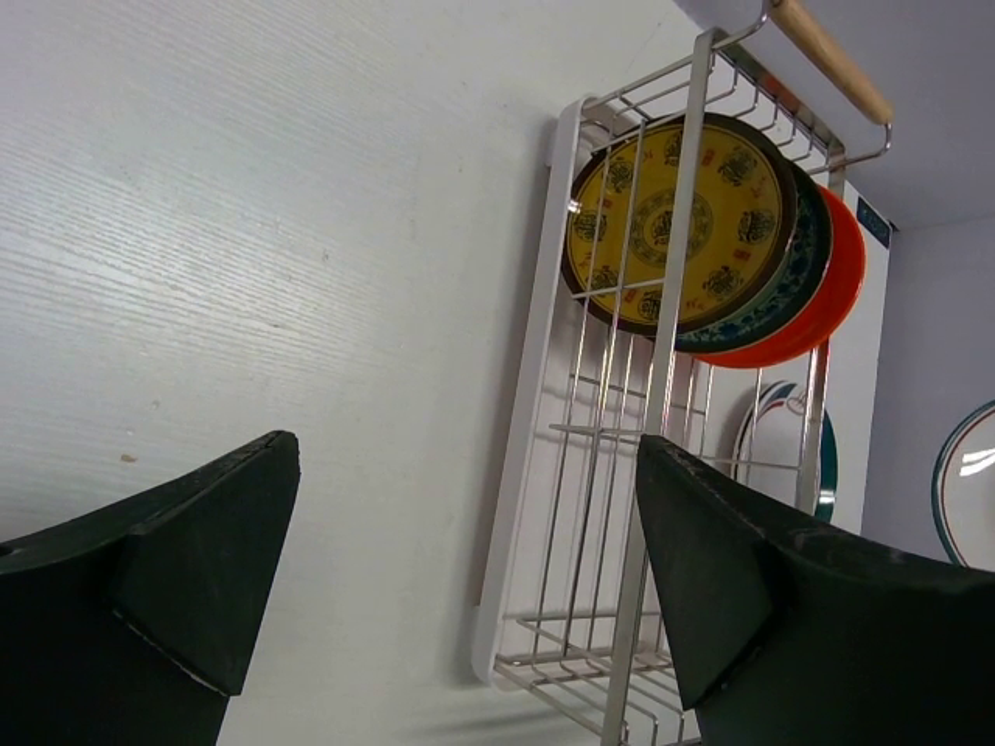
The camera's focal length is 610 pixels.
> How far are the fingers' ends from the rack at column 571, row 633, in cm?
38.6
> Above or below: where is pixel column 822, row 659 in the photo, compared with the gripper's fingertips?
below
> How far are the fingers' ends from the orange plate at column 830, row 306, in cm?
35.3
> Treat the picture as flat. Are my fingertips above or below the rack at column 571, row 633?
above
